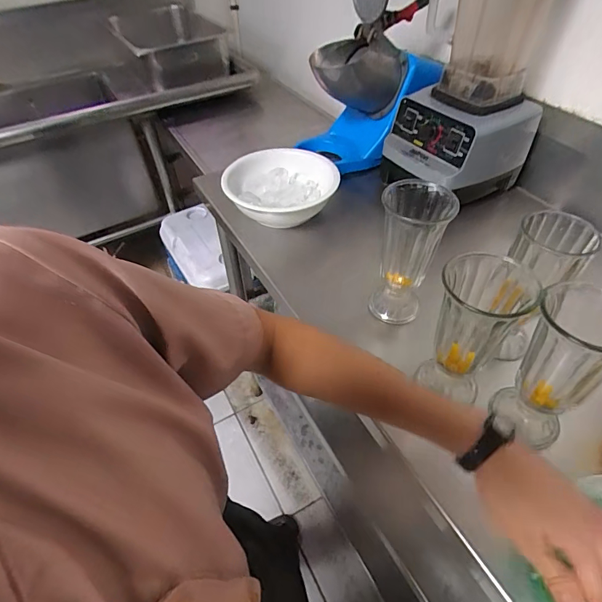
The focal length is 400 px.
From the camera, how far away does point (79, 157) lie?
160.3 cm

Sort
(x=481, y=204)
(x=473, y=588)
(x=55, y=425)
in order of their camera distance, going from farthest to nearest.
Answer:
1. (x=481, y=204)
2. (x=473, y=588)
3. (x=55, y=425)

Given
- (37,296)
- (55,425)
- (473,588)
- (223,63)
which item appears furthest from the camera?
(223,63)

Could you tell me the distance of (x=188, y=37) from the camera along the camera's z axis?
71.73 inches

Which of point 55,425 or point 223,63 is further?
point 223,63

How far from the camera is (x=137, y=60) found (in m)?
1.757

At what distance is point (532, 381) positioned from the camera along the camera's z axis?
0.406 metres

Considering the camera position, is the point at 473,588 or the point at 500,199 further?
the point at 500,199

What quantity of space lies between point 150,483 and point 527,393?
0.374m

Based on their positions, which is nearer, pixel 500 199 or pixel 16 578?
pixel 16 578

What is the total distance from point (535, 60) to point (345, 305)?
542mm

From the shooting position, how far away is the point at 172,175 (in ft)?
5.317

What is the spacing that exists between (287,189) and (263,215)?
0.290 ft

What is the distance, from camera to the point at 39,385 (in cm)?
17.6

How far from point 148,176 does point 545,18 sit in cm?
134.8

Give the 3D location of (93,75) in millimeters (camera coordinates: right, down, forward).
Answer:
(-900, -980, 1743)

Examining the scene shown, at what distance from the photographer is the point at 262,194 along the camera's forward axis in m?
0.774

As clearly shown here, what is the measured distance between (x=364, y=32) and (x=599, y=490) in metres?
0.862

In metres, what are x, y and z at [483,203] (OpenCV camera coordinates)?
(0.372, -0.199, 0.818)

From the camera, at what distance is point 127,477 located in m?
0.200

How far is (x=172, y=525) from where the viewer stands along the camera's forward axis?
0.682 feet

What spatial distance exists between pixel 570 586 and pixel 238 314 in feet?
0.984

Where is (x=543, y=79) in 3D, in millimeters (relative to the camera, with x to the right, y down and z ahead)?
(445, -405, 735)
